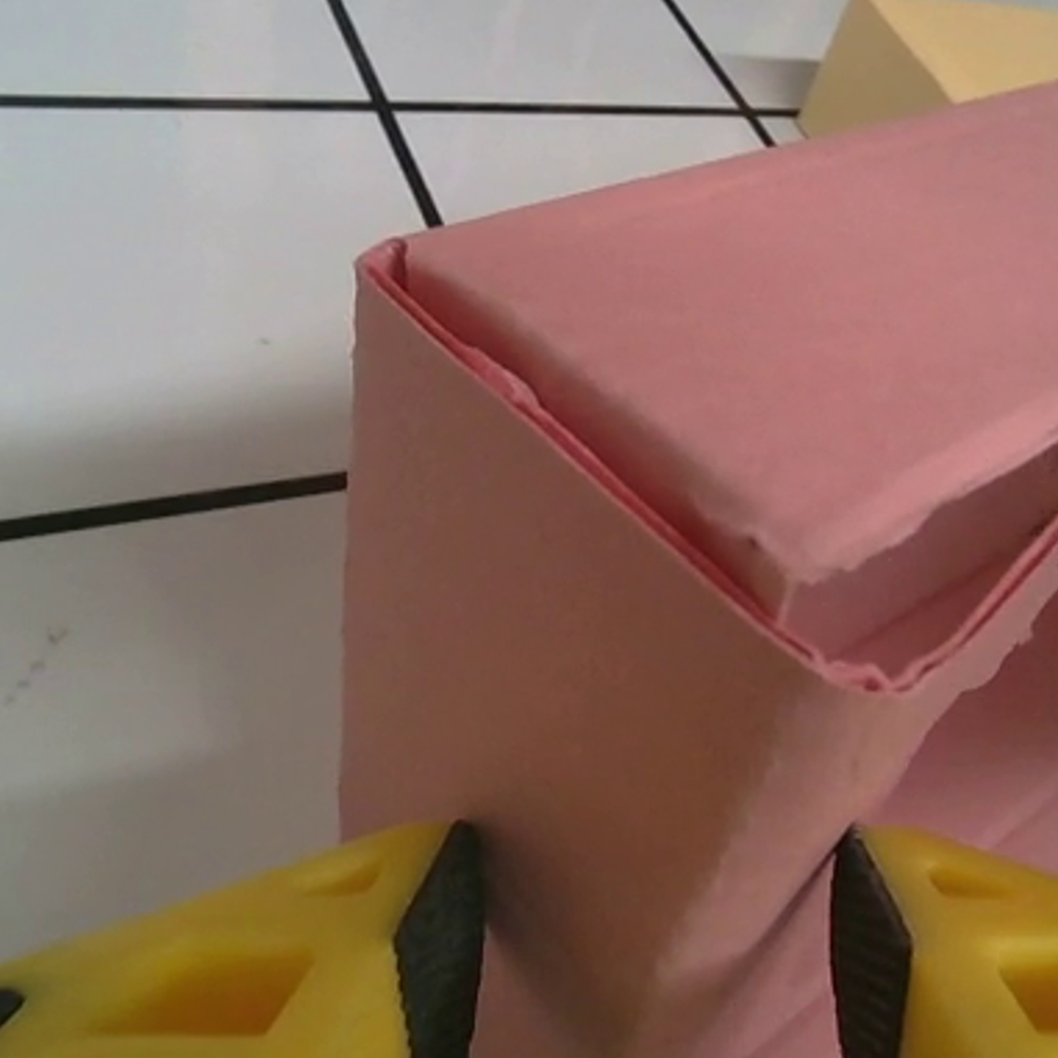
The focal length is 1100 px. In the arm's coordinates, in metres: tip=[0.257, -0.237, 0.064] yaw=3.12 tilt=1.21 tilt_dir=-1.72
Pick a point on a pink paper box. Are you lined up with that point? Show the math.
Pink paper box: pixel (759, 456)
Spot straight below the gripper: (655, 875)
Error right in the picture ≈ -0.009 m, ignoring height (the point only appears right of the landing spot because of the viewpoint)
Error up in the picture ≈ 0.006 m
Picture right, in the arm's axes = (cos(yaw), sin(yaw)) = (cos(3.12), sin(3.12)) = (-1.000, 0.022)
Picture up, in the arm's axes = (-sin(yaw), cos(yaw)) = (-0.022, -1.000)
Move = error right · picture right + error up · picture up = -0.009 · (-1.000, 0.022) + 0.006 · (-0.022, -1.000) = (0.009, -0.006) m
New position = tip + move = (0.257, -0.237) + (0.009, -0.006) = (0.266, -0.243) m
Length of the move = √(0.009² + (-0.006)²) = 0.011 m
Lined up (within 0.02 m)? 0.011 < 0.02, so yes
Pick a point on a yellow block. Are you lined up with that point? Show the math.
Yellow block: pixel (906, 54)
Spot straight below the gripper: (655, 875)
Error right in the picture ≈ 0.067 m
Error up in the picture ≈ 0.204 m
Picture right, in the arm's axes = (cos(yaw), sin(yaw)) = (cos(3.12), sin(3.12)) = (-1.000, 0.022)
Picture up, in the arm's axes = (-sin(yaw), cos(yaw)) = (-0.022, -1.000)
Move = error right · picture right + error up · picture up = 0.067 · (-1.000, 0.022) + 0.204 · (-0.022, -1.000) = (-0.071, -0.203) m
New position = tip + move = (0.257, -0.237) + (-0.071, -0.203) = (0.186, -0.440) m
Length of the move = √((-0.071)² + (-0.203)²) = 0.215 m
Lined up (within 0.02 m)? 0.215 ≥ 0.02, so no
